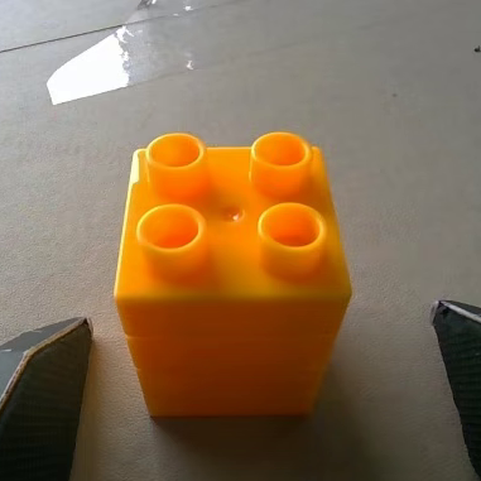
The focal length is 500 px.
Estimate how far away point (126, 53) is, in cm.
17.9
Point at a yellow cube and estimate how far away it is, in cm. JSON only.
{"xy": [231, 272], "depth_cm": 6.9}
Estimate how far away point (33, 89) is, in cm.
16.6
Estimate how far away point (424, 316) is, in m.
0.11
